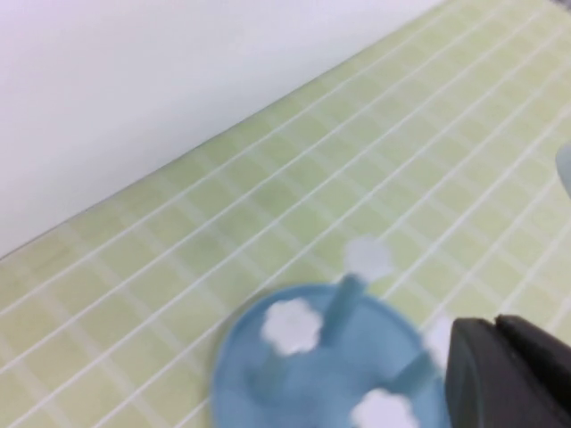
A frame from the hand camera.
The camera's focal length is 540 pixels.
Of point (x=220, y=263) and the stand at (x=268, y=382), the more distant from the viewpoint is point (x=220, y=263).
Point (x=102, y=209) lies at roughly 22.8 inches from the camera.
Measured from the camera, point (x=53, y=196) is 20.4 inches away.
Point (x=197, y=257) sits 21.9 inches from the camera.
